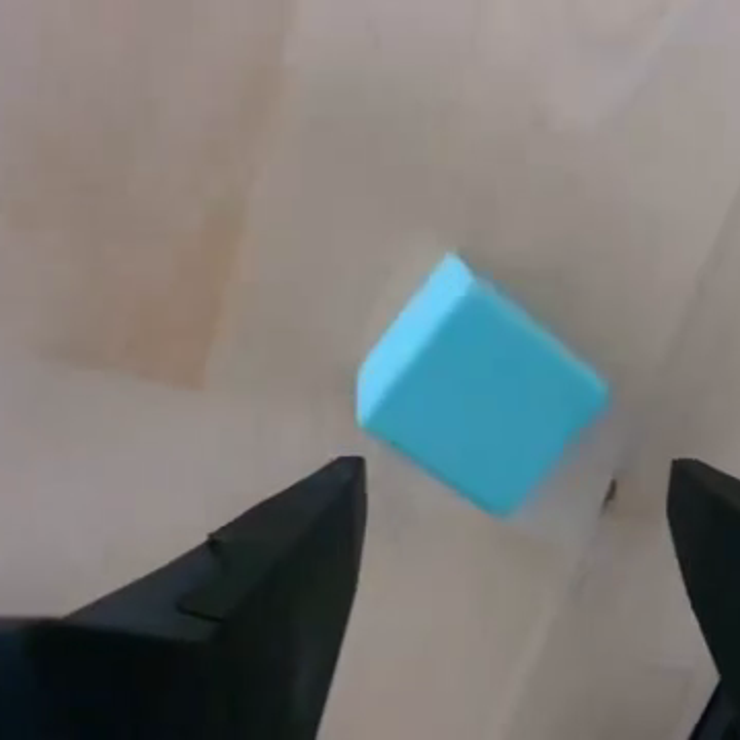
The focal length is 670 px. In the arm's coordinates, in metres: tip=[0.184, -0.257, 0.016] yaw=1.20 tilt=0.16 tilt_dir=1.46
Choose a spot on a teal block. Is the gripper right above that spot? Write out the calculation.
Teal block: pixel (479, 393)
Where the gripper would land: (524, 480)
Error right in the image ≈ -0.007 m
Error up in the image ≈ 0.016 m
Image right, in the arm's axes = (cos(yaw), sin(yaw)) = (cos(1.20), sin(1.20)) = (0.362, 0.932)
Image up, in the arm's axes = (-sin(yaw), cos(yaw)) = (-0.932, 0.362)
Move = error right × image right + error up × image up = -0.007 × (0.362, 0.932) + 0.016 × (-0.932, 0.362) = (-0.017, -0.001) m
New position = tip + move = (0.184, -0.257) + (-0.017, -0.001) = (0.167, -0.258) m
Length of the move = √((-0.017)² + (-0.001)²) = 0.017 m
Lined up (within 0.02 m)? 0.017 < 0.02, so yes
